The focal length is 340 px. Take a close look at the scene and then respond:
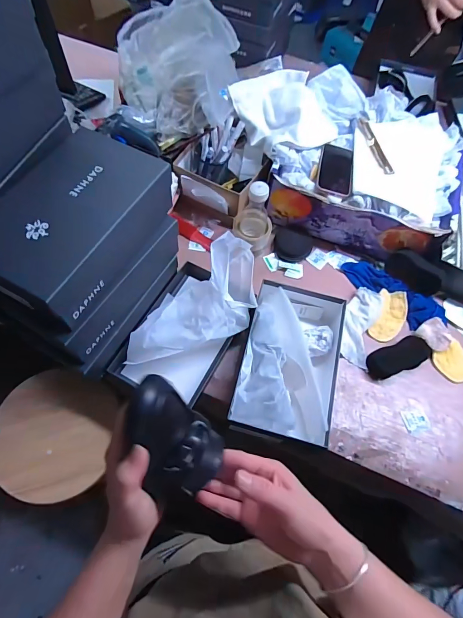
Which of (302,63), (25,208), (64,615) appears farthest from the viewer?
(302,63)

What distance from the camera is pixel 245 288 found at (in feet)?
2.369

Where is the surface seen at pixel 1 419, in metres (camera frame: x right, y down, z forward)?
(-0.489, 0.235, 0.688)

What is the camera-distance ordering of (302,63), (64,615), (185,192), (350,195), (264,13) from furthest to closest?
(302,63)
(264,13)
(185,192)
(350,195)
(64,615)

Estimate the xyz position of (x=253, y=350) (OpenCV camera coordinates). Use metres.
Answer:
(0.041, 0.080, 0.642)

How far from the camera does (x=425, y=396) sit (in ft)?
2.325

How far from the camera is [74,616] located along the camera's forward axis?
11.19 inches

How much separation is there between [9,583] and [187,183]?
1.313m

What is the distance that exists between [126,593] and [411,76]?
1.390 m

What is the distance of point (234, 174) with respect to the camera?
88.4 centimetres

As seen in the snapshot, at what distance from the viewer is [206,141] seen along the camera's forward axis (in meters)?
0.832

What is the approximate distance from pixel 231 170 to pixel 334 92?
0.294 metres

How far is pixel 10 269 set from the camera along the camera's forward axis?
0.574 m

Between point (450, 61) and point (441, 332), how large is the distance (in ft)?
2.646

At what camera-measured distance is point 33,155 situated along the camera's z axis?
21.58 inches

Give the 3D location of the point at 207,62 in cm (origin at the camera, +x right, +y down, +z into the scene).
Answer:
(-5.4, -54.2, 77.0)

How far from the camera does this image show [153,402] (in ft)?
0.972

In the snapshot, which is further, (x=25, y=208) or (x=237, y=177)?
(x=237, y=177)

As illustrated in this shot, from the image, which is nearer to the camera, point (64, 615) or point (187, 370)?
point (64, 615)

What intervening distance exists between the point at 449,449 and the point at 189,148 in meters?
0.878

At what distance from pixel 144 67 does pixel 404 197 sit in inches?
27.42

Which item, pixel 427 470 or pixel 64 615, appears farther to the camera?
pixel 427 470

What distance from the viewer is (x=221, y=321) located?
0.652 metres
